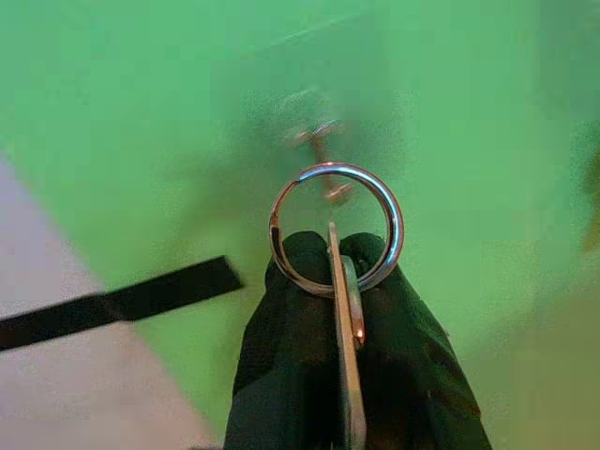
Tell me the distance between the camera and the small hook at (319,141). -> 119 mm
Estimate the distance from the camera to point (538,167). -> 129 mm
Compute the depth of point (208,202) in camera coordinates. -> 128 mm
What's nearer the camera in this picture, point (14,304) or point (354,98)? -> point (354,98)
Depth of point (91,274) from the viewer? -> 141 mm
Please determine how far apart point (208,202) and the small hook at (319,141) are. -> 42 mm
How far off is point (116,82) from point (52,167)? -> 36 mm
